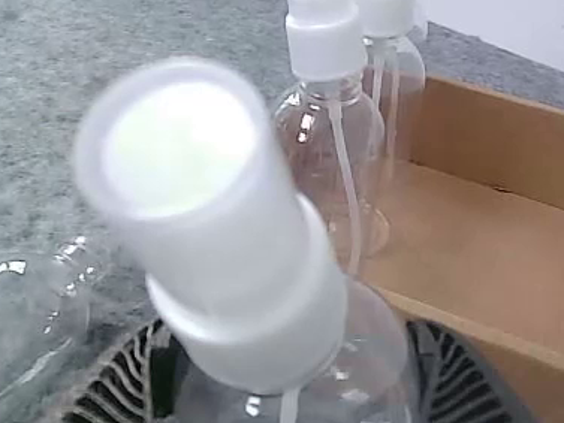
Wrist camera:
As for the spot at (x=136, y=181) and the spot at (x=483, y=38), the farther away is the spot at (x=483, y=38).
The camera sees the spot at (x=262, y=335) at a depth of 9cm.
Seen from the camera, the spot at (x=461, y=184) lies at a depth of 33cm.
